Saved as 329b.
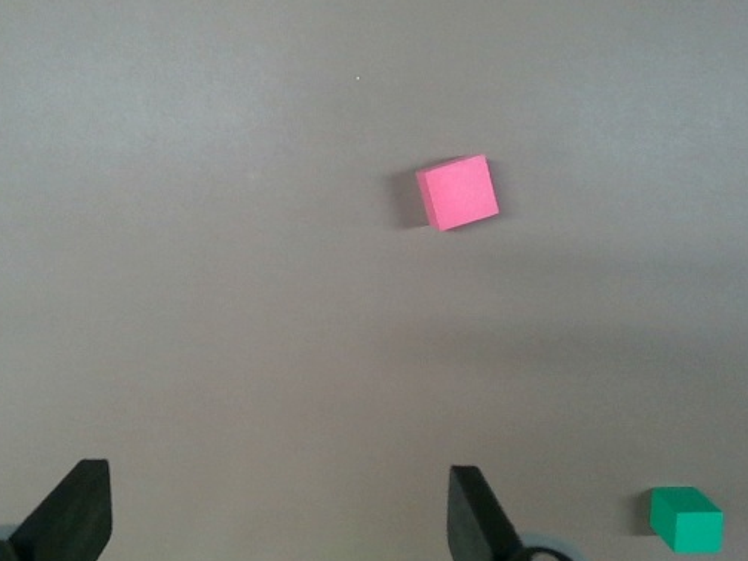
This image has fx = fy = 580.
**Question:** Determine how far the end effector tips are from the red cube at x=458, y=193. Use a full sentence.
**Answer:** The straight-line distance between the gripper tips and the red cube at x=458, y=193 is 43.7 cm.

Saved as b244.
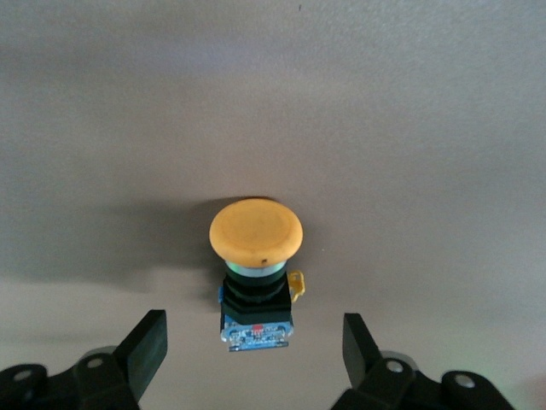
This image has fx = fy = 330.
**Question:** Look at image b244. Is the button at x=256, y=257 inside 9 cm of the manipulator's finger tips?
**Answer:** yes

